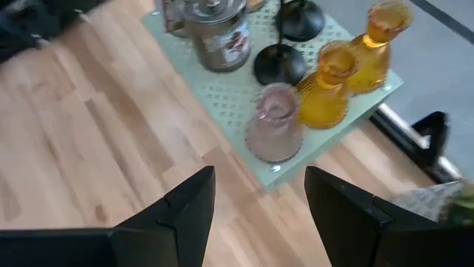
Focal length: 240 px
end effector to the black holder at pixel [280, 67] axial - 21.2 centimetres
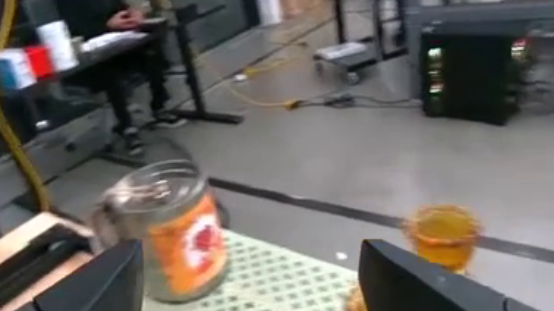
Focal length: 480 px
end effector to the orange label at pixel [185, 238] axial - 21.7 centimetres
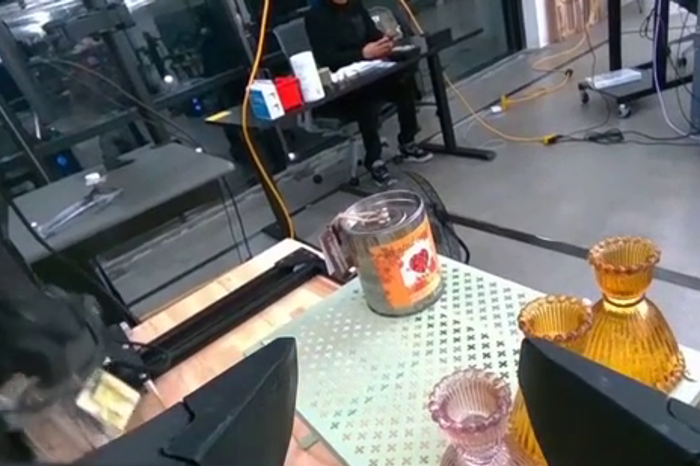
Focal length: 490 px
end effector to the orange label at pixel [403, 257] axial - 29.5 centimetres
